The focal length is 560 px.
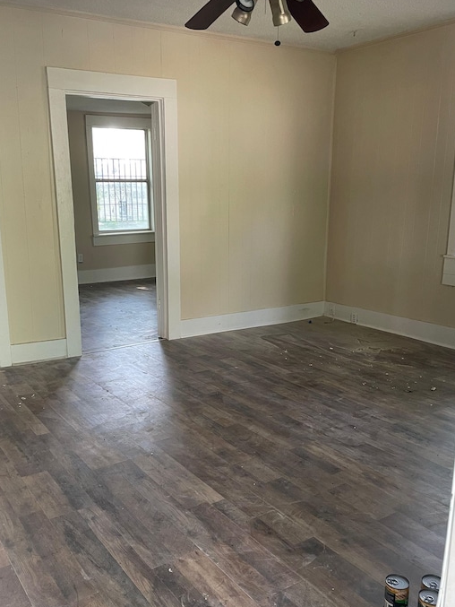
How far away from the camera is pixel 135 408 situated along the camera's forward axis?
3.46 metres

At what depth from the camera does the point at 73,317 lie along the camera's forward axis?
4534mm

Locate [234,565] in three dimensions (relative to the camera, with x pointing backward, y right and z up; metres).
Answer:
(-2.00, 0.02, -0.96)

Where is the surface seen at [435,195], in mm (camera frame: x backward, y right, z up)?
(-4832, 1787, 919)

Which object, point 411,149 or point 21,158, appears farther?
point 411,149

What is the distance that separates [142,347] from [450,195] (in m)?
2.91

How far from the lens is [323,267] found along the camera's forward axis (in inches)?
236

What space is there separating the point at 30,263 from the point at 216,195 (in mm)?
1799

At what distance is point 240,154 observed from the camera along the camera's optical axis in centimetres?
525

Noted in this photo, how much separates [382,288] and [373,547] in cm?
360

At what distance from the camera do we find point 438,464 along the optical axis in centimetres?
276

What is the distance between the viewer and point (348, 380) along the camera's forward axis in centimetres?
402

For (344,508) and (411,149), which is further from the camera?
(411,149)

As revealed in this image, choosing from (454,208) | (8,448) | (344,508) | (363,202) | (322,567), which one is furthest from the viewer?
(363,202)

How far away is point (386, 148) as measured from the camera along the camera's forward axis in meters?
5.23

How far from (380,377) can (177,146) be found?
2582 mm

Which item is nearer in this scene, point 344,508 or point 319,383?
point 344,508

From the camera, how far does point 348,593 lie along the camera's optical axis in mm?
1857

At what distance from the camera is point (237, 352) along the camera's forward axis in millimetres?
4702

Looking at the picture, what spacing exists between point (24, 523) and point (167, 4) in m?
3.50

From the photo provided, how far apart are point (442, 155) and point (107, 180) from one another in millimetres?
4963

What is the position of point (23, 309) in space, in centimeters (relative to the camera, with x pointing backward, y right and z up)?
(-434, -160, -5)

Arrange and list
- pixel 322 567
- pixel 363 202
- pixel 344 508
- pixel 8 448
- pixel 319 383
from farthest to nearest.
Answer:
pixel 363 202, pixel 319 383, pixel 8 448, pixel 344 508, pixel 322 567
